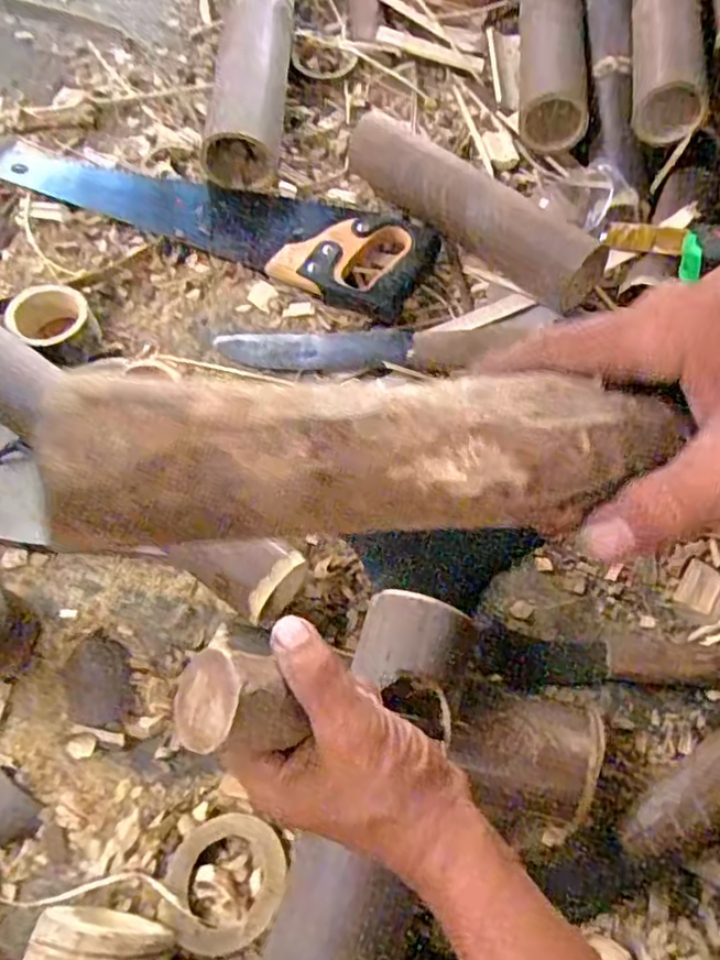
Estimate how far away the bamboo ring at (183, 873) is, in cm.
46.4
